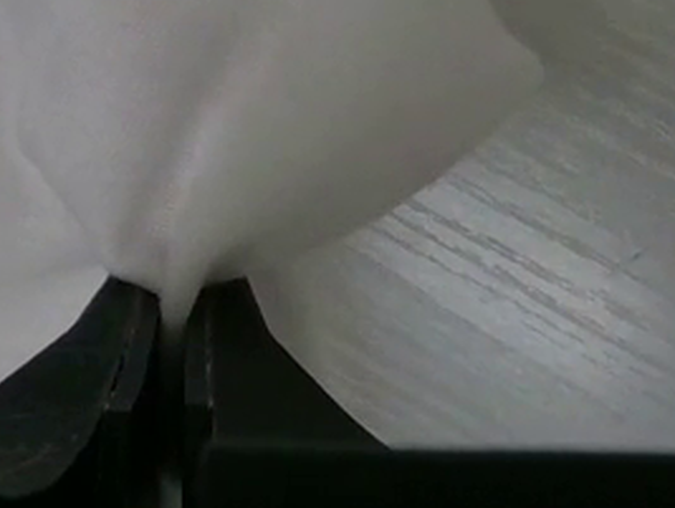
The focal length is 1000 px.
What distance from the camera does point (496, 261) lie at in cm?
15.6

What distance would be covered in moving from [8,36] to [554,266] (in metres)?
0.088

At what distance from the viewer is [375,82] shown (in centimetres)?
13.3

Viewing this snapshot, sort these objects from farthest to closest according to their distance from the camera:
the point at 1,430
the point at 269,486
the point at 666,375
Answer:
the point at 666,375, the point at 1,430, the point at 269,486

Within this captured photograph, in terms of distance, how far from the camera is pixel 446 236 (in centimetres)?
15.4

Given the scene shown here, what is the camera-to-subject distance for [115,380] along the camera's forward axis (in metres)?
0.091

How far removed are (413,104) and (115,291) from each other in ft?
0.159

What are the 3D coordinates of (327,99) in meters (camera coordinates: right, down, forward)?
(-0.001, -0.021, 0.133)

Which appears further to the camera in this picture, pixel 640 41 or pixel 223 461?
pixel 640 41

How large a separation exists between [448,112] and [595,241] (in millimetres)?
31

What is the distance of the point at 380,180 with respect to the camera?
14.3 cm

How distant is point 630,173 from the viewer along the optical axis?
144mm

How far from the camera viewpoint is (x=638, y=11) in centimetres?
13.0

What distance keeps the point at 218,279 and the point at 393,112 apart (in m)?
0.034

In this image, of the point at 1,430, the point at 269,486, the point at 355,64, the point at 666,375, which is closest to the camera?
the point at 269,486

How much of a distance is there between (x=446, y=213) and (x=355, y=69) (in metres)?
0.031

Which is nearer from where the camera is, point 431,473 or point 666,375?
point 431,473

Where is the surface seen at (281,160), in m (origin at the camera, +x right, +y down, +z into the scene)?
(-0.008, -0.013, 0.135)

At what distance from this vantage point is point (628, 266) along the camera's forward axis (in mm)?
154

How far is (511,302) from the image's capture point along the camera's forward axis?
0.525ft

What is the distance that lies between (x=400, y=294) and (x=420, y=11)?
0.166 feet

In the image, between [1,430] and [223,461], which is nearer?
[223,461]

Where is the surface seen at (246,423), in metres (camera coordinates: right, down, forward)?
(-0.008, 0.014, 0.082)
